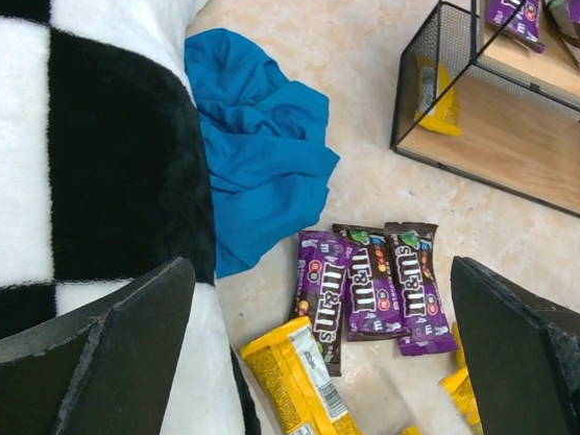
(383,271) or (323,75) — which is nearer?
(383,271)

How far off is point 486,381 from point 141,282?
95 mm

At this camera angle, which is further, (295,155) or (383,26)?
(383,26)

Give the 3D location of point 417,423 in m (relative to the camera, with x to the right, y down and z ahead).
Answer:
(0.121, 0.195, 0.420)

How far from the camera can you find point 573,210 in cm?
56.0

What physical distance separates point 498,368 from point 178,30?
0.359 meters

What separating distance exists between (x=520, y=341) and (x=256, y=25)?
52.3cm

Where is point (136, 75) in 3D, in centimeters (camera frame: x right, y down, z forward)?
(-9.7, -9.0, 29.1)

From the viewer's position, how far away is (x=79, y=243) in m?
0.227

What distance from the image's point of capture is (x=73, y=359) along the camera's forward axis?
78mm

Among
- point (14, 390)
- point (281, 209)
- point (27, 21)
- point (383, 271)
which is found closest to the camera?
point (14, 390)

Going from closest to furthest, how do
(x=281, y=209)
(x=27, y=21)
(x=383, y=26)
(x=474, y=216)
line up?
1. (x=27, y=21)
2. (x=281, y=209)
3. (x=474, y=216)
4. (x=383, y=26)

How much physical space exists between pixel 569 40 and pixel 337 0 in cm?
30.6

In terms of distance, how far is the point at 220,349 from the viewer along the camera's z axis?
0.287 m

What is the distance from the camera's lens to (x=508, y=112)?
59.1cm

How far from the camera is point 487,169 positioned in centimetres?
54.1

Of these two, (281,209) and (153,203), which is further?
(281,209)

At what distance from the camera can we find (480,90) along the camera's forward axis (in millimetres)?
590

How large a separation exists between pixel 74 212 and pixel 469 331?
194mm

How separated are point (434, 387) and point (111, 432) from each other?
1.338 feet

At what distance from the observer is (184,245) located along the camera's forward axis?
0.280m

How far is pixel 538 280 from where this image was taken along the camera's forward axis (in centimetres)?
52.0

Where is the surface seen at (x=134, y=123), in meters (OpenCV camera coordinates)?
(-0.094, -0.057, 0.279)
